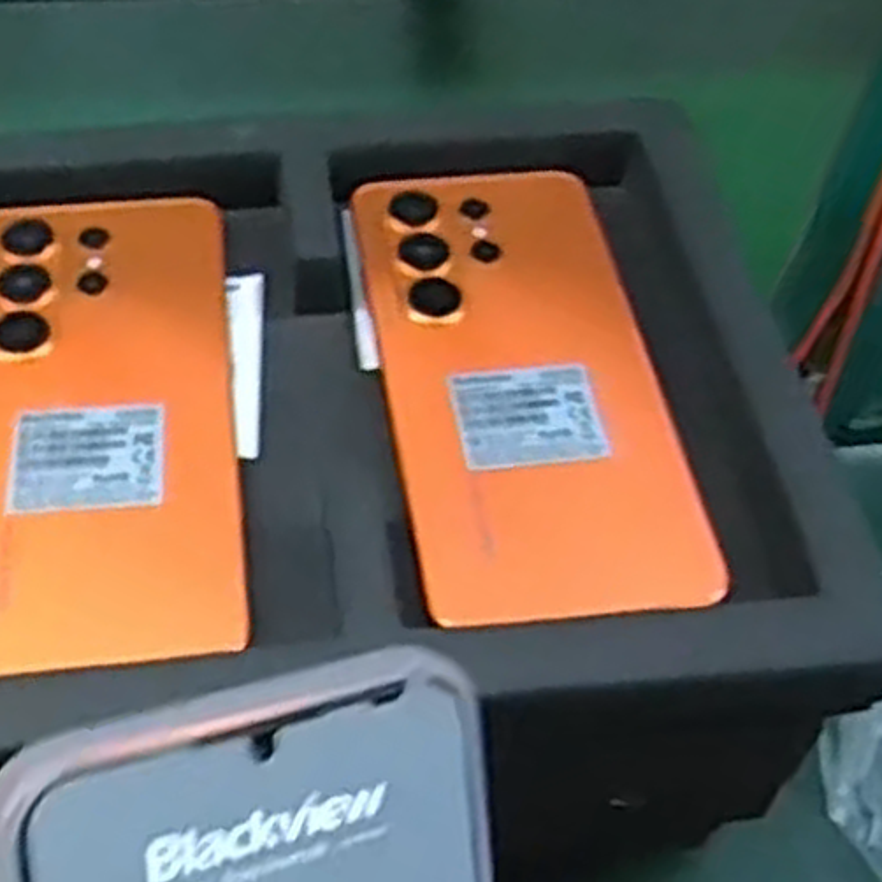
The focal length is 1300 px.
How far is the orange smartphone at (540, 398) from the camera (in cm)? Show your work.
Edges: (495, 173), (585, 617)
Physical size parallel to the image plane ≈ 12.9 cm
Size in pixels = √((585 − 495)² + (617 − 173)²) = 453 px
Distance from the camera = focal length × physical size ÷ size in pixels = 1300 × 12.9 ÷ 453 = 37.0 cm
